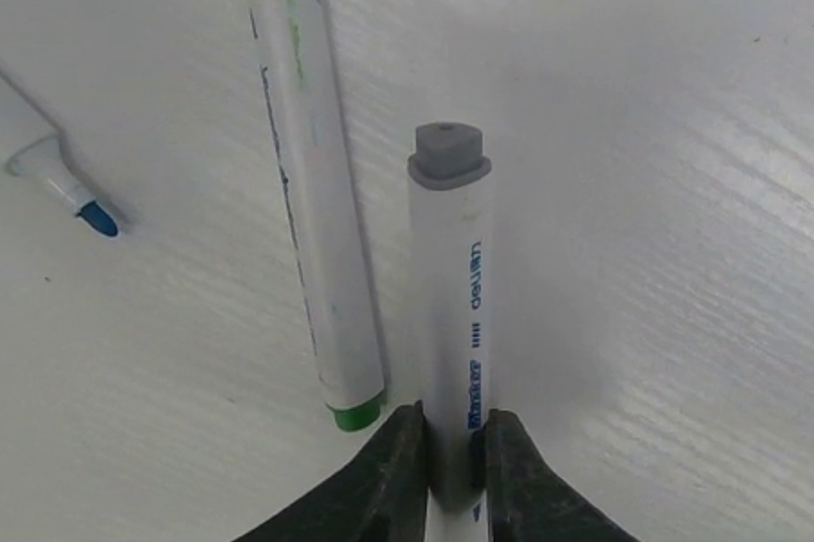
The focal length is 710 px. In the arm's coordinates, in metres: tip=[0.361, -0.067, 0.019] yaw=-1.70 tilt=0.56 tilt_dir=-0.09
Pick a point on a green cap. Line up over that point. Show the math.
Green cap: at (359, 416)
Spot straight below the gripper: (458, 421)
Gap right in the picture ≈ -0.022 m
Gap up in the picture ≈ 0.000 m
Picture right, in the arm's axes = (cos(yaw), sin(yaw)) = (cos(-1.70), sin(-1.70)) = (-0.129, -0.992)
Picture up, in the arm's axes = (-sin(yaw), cos(yaw)) = (0.992, -0.129)
Move = gap right * picture right + gap up * picture up = -0.022 * (-0.129, -0.992) + 0.000 * (0.992, -0.129) = (0.003, 0.022) m
New position = tip + move = (0.361, -0.067) + (0.003, 0.022) = (0.364, -0.045) m
Length of the move = sqrt(0.003^2 + 0.022^2) = 0.022 m
Lined up already (within 0.02 m)? 0.022 >= 0.02, so no
